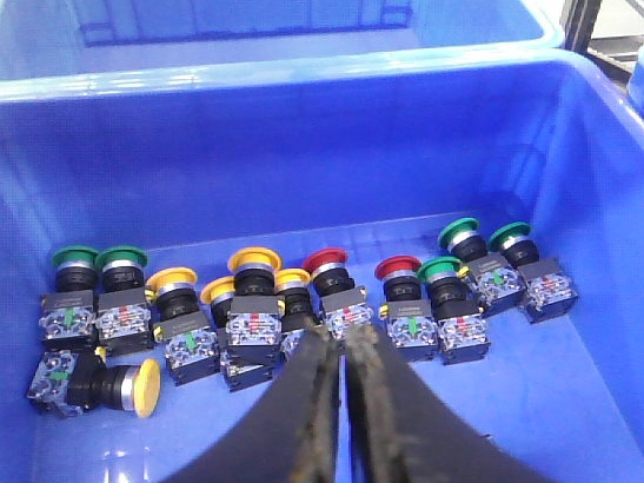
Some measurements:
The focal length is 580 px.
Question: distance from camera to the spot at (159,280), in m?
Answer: ~0.435 m.

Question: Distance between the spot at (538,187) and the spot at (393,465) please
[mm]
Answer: ~447 mm.

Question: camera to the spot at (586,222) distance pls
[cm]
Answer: ~42.3 cm.

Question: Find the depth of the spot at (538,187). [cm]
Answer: ~48.1 cm.

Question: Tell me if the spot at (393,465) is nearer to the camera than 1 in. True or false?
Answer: False.

